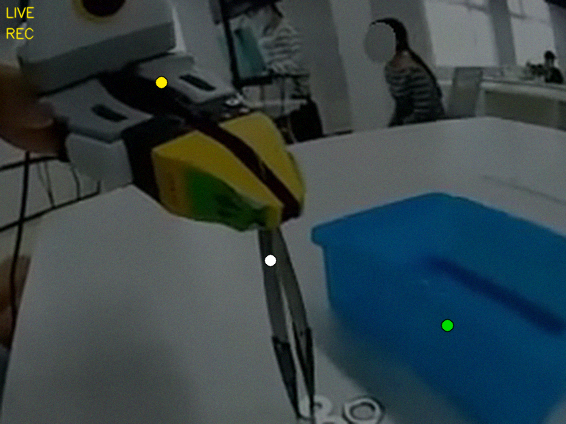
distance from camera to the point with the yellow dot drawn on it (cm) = 19.1
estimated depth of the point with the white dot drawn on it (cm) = 15.4
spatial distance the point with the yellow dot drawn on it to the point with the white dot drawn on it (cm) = 10.2
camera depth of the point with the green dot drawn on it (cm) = 17.2
